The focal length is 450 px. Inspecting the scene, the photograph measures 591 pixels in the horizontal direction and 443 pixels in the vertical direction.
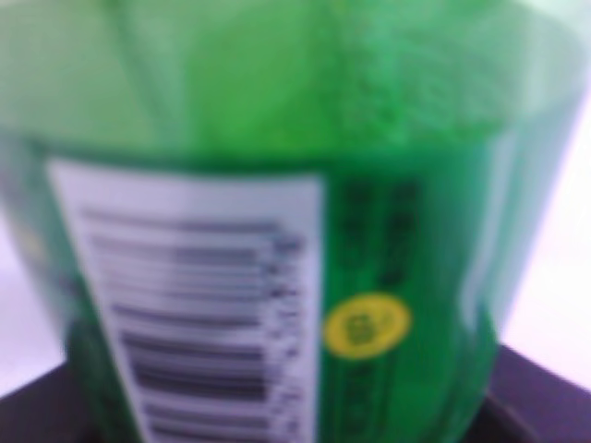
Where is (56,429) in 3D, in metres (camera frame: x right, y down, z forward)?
(-0.030, 0.028, 0.057)

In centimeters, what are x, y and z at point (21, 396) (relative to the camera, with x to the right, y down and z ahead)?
(-4.0, 2.8, 6.6)

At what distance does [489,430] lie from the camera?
0.057 meters

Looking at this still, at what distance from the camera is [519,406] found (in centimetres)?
6.2

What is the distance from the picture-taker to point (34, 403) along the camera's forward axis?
2.53 inches

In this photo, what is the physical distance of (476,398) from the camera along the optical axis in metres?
0.064

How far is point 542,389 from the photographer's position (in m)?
0.066

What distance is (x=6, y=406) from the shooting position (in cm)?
6.3

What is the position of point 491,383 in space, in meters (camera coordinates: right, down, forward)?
(0.029, 0.027, 0.068)

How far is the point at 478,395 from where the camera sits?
0.214 ft

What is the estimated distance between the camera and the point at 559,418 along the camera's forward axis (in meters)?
0.058

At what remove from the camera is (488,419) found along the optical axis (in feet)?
0.194
